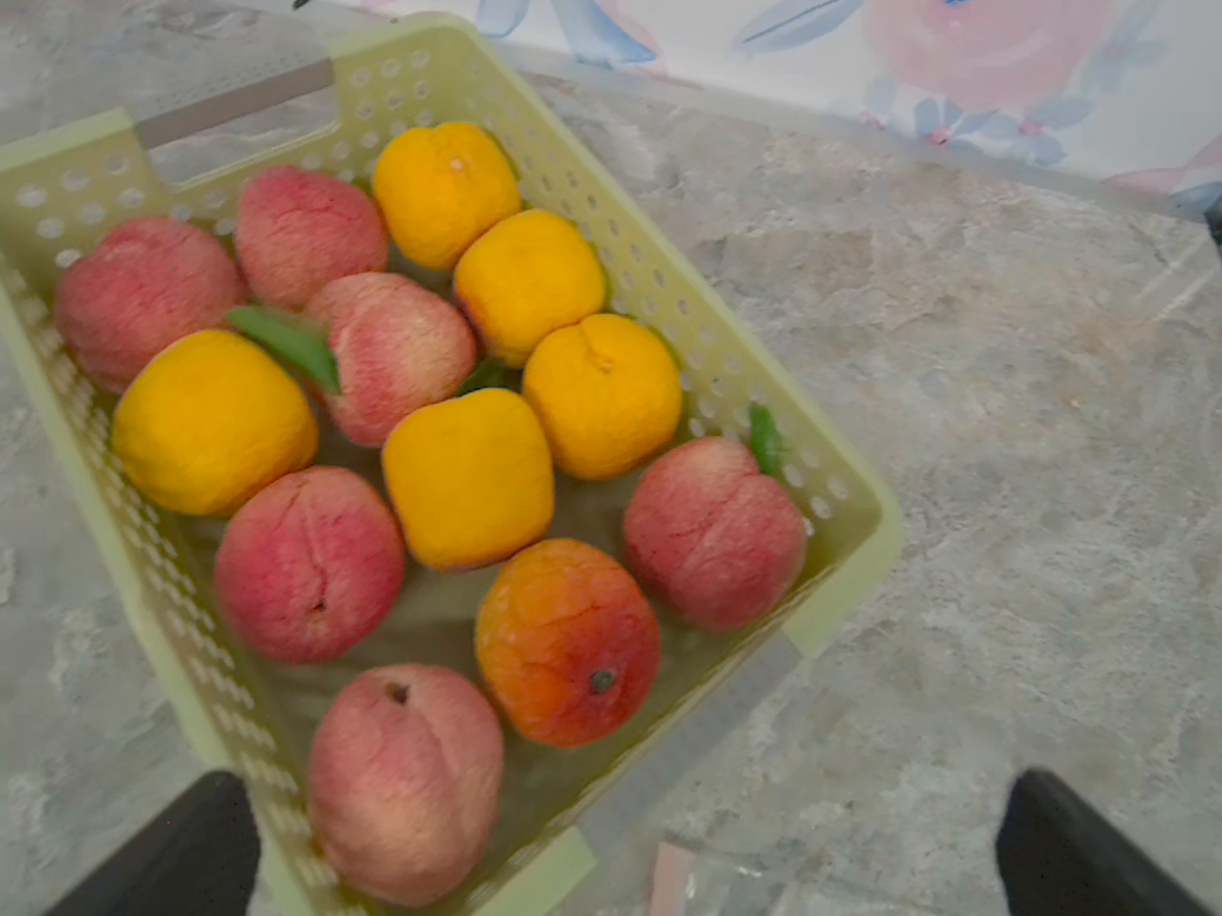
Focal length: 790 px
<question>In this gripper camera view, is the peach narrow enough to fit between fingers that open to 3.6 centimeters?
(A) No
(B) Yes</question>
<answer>(A) No</answer>
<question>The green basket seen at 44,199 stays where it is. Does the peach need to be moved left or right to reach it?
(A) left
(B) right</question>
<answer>(A) left</answer>
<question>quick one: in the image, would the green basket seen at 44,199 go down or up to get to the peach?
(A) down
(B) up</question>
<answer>(A) down</answer>
